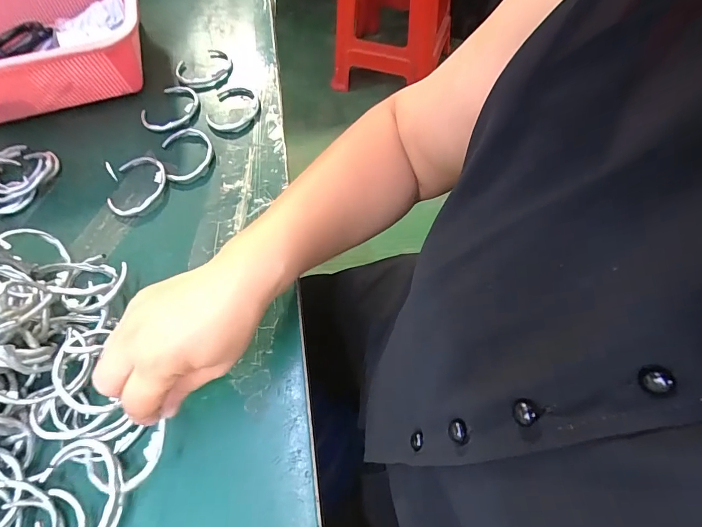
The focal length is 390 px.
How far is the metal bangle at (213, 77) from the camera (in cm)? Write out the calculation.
Edge pixels: (177, 81), (232, 60)
Real span ≈ 7.0 cm
Span in the image = √((232 − 177)² + (81 − 60)²) = 59 px
Distance = focal length × real span / span in the image = 390 × 7.0 / 59 = 46.3 cm
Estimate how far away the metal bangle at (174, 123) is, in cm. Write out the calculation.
Edge pixels: (141, 111), (198, 111)
Real span ≈ 6.4 cm
Span in the image = 198 − 141 = 57 px
Distance = focal length × real span / span in the image = 390 × 6.4 / 57 = 43.8 cm
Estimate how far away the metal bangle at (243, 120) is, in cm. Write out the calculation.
Edge pixels: (206, 115), (257, 115)
Real span ≈ 5.7 cm
Span in the image = 257 − 206 = 51 px
Distance = focal length × real span / span in the image = 390 × 5.7 / 51 = 43.6 cm
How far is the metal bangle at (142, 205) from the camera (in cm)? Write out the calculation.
Edge pixels: (137, 157), (137, 216)
Real span ≈ 5.8 cm
Span in the image = 216 − 157 = 59 px
Distance = focal length × real span / span in the image = 390 × 5.8 / 59 = 38.3 cm
